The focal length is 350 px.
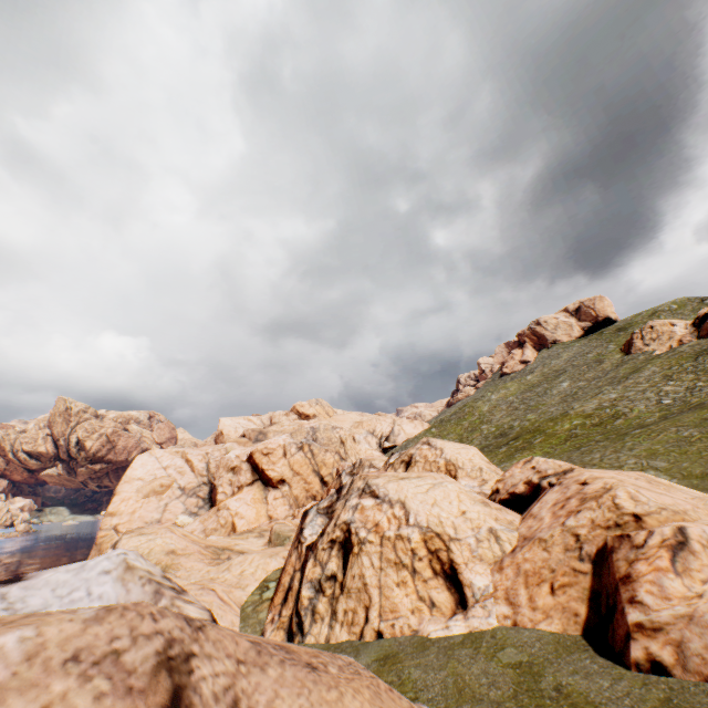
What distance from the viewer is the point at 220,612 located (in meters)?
17.9

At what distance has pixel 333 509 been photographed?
70.7 ft

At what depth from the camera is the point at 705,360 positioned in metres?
46.5

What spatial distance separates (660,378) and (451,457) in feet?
126

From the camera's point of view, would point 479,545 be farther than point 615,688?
Yes

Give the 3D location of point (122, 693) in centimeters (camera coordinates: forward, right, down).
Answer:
(413, -270, 395)

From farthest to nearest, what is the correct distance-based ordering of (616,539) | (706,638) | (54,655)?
(616,539), (706,638), (54,655)

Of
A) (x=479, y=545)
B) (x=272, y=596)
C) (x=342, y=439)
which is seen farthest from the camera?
(x=342, y=439)

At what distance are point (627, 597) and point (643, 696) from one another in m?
2.04

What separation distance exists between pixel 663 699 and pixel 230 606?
60.8 ft

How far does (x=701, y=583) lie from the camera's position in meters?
8.11

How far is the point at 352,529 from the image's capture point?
666 inches

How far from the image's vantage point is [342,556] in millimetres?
16453

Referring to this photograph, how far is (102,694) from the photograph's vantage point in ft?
13.1

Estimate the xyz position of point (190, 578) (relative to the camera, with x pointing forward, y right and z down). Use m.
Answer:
(21.70, -10.00, 13.73)

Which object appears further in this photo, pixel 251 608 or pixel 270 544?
pixel 270 544

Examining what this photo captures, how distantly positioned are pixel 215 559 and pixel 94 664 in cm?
3060

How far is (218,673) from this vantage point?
5.20 meters

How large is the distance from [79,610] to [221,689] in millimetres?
2323

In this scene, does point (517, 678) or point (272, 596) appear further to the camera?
point (272, 596)

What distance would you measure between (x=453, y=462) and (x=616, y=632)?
2108 centimetres

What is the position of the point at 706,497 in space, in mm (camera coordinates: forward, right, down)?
(14562, 14494, 5893)

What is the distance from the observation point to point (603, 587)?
32.5ft
